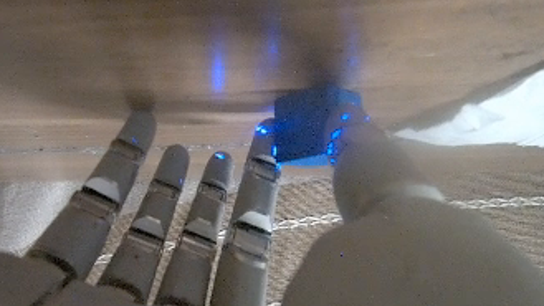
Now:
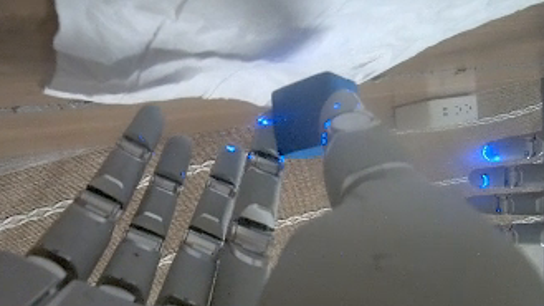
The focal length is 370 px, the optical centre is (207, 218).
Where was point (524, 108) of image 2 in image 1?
out of view
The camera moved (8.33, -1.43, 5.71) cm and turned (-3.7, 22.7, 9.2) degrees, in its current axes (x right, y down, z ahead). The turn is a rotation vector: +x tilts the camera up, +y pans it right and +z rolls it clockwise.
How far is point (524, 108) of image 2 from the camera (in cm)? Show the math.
In image 1: out of view, so can't triangulate
Depth ≈ 76.3 cm
